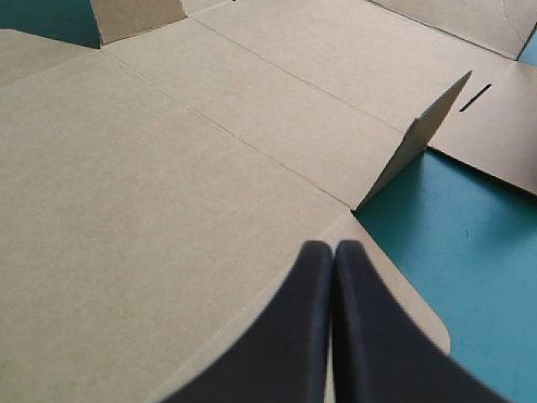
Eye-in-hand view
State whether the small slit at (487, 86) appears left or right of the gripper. Right.
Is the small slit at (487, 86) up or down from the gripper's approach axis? Down.
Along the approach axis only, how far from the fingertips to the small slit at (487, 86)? 37.3 cm.
